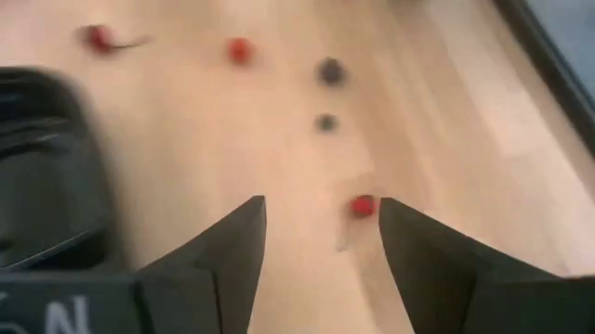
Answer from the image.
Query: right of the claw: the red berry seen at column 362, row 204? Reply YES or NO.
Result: YES
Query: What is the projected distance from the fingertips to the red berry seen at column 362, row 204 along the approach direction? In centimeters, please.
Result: Close to 13.2 cm.
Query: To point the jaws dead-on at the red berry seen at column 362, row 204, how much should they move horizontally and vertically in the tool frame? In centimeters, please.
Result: Shift 4.3 cm to the right and 6.4 cm down.
